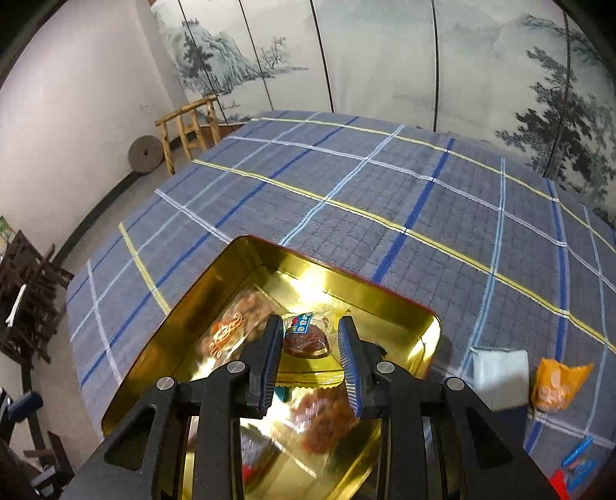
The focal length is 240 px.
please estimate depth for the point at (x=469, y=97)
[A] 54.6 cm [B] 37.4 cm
A
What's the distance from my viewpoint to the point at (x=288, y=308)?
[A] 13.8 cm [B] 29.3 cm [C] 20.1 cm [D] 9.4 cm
C
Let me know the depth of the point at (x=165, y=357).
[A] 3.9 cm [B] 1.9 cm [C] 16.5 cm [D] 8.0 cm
C
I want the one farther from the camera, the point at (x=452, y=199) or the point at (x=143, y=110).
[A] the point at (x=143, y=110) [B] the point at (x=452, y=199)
A
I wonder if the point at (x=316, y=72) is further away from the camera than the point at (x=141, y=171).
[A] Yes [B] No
B
